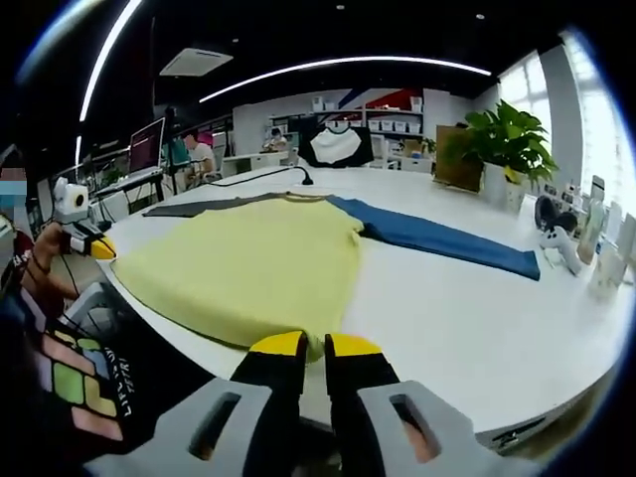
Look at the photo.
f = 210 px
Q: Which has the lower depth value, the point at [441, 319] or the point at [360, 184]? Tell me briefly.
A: The point at [441, 319], by the look of it.
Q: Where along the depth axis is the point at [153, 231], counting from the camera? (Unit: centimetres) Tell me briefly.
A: Looks like 36.8 cm.
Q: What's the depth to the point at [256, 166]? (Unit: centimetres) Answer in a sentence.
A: It's about 353.5 cm away.
